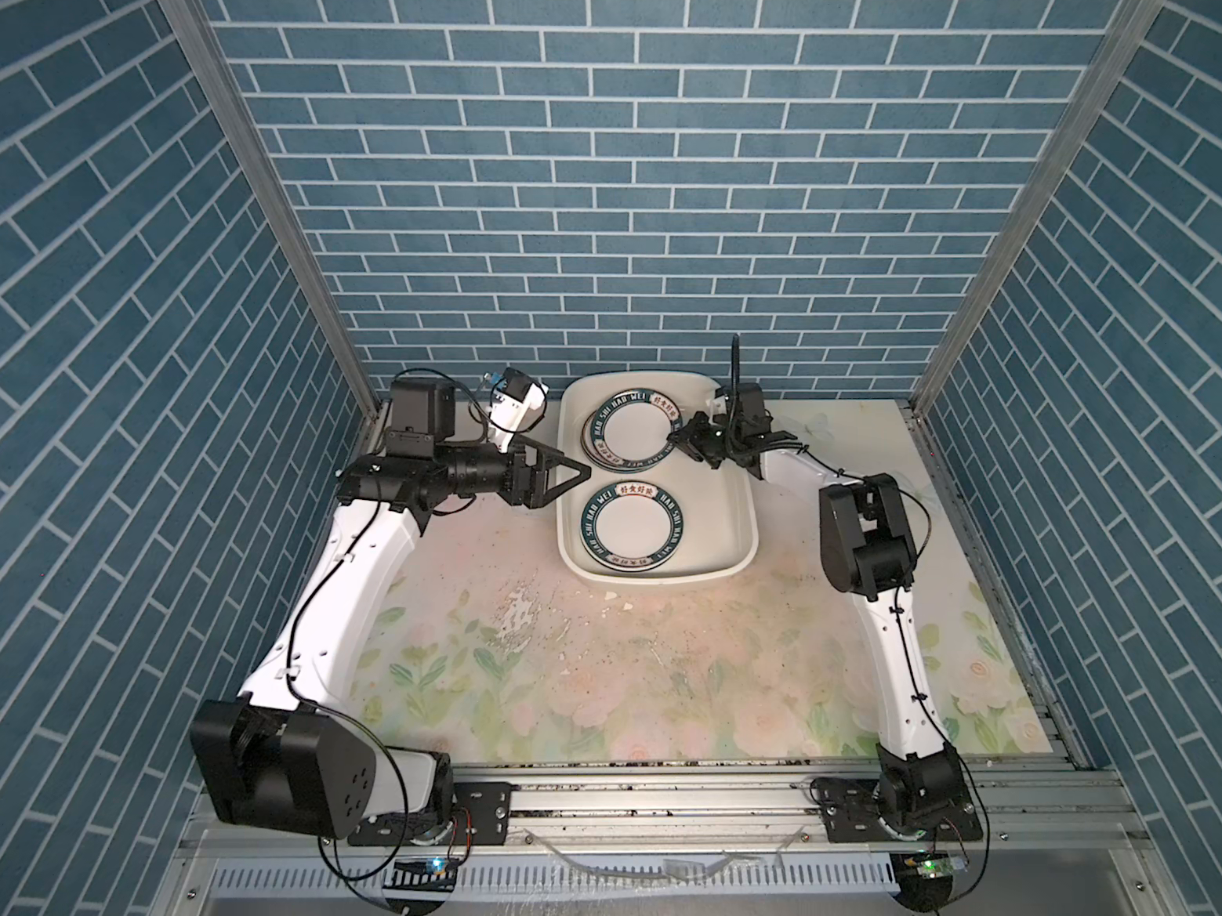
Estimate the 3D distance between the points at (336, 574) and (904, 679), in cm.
61.1
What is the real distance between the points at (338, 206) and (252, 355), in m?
0.279
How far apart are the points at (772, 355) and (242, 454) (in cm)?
94.4
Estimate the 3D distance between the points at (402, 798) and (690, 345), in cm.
92.4
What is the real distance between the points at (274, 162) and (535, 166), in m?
0.400
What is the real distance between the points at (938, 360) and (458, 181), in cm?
97.0
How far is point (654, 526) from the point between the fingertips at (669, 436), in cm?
18.7
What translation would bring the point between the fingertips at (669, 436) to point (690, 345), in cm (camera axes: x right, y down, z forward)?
4.8, -18.4, 5.1
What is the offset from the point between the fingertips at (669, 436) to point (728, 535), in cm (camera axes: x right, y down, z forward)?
9.9, 17.7, -8.5
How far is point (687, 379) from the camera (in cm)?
115.5
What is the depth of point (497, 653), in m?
0.894
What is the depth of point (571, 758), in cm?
80.0
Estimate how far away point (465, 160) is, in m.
0.885
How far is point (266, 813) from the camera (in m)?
0.419
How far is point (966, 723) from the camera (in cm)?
83.5
